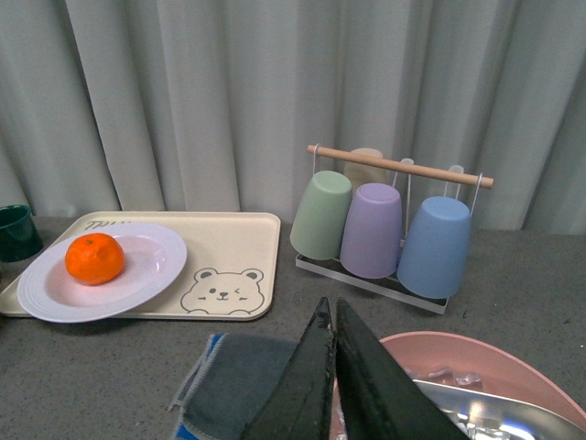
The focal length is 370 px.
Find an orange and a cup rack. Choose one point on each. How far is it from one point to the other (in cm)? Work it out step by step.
Orange: pixel (94, 257), depth ≈ 50.1 cm
Cup rack: pixel (389, 286), depth ≈ 50.8 cm
Offset in the image plane ≈ 41.1 cm
Depth offset = 50.8 − 50.1 = 0.7 cm
Total distance = √(offset in the image plane² + depth offset²) = √(41.1² + 0.7²) = 41.1 cm
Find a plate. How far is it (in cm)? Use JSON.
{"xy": [156, 251], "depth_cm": 58.5}
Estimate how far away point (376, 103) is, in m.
0.580
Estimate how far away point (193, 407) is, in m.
0.358
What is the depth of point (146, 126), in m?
0.615
